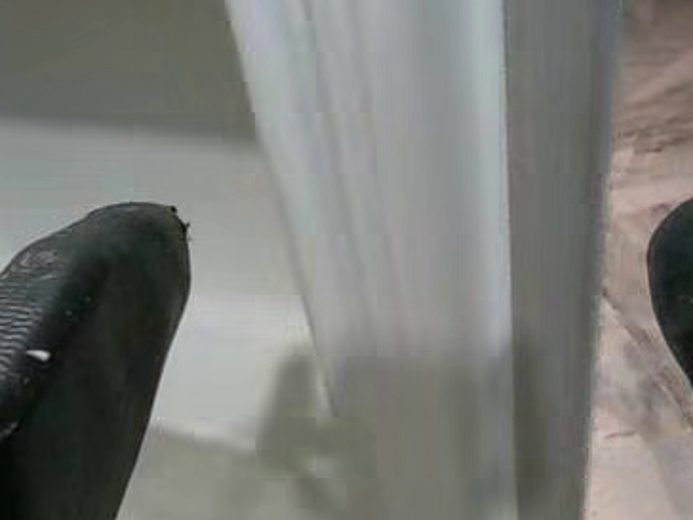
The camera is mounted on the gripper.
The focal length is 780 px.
[request] Which is at less depth: point <657, 425> or point <37, 294>?
(a) point <657, 425>
(b) point <37, 294>
[reply] b
[request] Along the viewing direction, how far away is point <98, 271>?
(a) 4 centimeters
(b) 8 centimeters
[reply] b
[request] For point <636, 440> and point <659, 275>, which is farther from the camera?
(a) point <659, 275>
(b) point <636, 440>
[reply] b
[request] Point <636, 456> or point <678, 351>, farther from camera?
(a) point <636, 456>
(b) point <678, 351>
[reply] a
[request] Next, the distance between point <659, 275> and point <657, 425>.
(a) 29 centimeters
(b) 15 centimeters
(c) 54 centimeters
(d) 101 centimeters
[reply] d
